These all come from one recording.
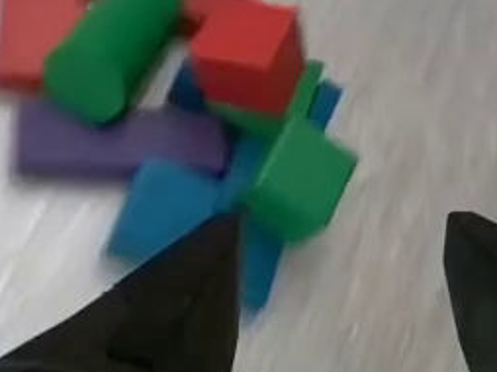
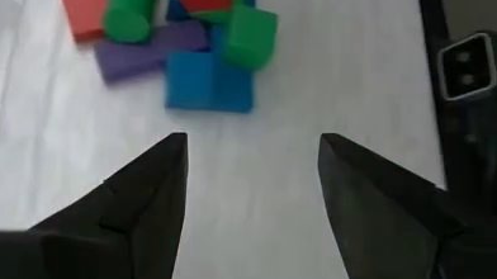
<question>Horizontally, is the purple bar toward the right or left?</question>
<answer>left</answer>
